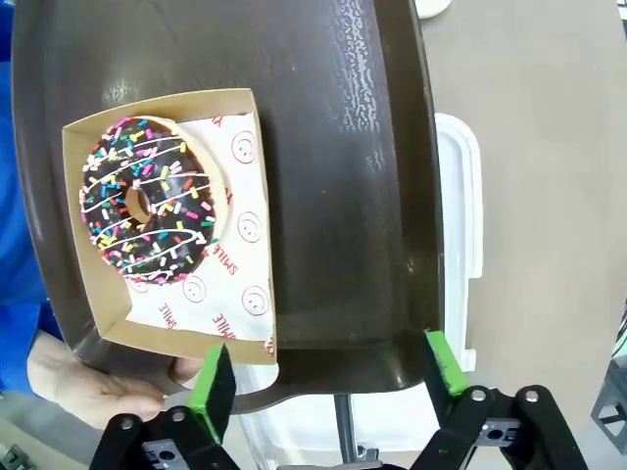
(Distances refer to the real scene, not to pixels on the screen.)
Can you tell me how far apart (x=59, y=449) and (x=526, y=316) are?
418.1 centimetres

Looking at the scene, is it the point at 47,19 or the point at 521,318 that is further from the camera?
the point at 521,318

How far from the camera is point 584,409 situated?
1.356 ft

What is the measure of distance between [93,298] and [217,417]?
154mm

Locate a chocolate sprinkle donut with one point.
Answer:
(148,202)

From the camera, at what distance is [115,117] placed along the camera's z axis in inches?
6.59

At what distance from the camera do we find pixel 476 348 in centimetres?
41.6

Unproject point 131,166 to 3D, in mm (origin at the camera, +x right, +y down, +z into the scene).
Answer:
(-94, -38, 165)

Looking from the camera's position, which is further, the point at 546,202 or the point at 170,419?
the point at 546,202

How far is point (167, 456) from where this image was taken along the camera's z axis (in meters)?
0.08

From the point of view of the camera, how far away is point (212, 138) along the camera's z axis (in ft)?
0.57

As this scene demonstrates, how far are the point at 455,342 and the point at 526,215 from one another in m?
0.18

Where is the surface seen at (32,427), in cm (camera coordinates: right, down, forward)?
(-302.1, 203.1, 254.5)

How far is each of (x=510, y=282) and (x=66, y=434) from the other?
361.7cm

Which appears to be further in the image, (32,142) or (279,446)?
(279,446)

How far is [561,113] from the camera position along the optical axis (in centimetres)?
31.9

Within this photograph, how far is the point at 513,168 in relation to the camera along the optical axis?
0.35 meters

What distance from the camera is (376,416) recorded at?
1.526ft
